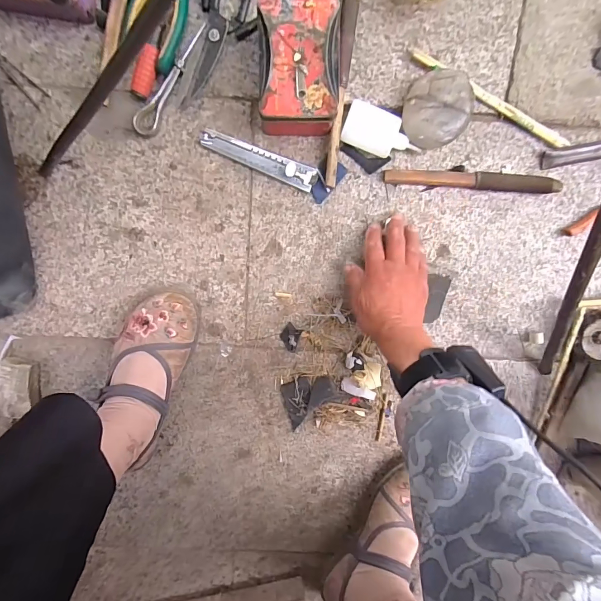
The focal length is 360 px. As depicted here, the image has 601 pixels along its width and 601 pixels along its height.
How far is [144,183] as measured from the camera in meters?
0.44

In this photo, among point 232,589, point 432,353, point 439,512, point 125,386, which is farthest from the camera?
point 232,589

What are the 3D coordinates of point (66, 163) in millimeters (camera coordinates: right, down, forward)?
(-285, -165, 434)

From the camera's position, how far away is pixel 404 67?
1.445 feet

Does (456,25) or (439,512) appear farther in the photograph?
(456,25)

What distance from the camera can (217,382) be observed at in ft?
1.55

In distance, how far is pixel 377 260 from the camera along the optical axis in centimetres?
42.0

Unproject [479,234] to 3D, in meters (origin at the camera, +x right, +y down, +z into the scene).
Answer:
(0.230, -0.083, 0.473)

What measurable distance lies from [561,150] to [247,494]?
60.2 centimetres

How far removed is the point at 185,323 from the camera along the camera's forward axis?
0.43m

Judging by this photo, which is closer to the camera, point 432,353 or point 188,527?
point 432,353

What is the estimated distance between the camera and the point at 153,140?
17.15 inches

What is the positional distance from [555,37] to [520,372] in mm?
405

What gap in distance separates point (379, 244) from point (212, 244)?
0.21 meters

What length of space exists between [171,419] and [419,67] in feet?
1.77

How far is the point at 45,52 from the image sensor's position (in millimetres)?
420

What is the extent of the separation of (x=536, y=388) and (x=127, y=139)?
2.037 feet

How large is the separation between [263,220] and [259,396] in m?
0.23

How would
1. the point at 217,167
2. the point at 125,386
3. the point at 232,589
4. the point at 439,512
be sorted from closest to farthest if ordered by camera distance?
1. the point at 439,512
2. the point at 125,386
3. the point at 217,167
4. the point at 232,589

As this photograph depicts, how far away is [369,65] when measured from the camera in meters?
0.44

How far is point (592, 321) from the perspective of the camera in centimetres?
46.1

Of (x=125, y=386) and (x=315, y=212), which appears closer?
(x=125, y=386)

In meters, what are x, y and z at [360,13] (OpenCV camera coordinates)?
(0.067, -0.323, 0.428)
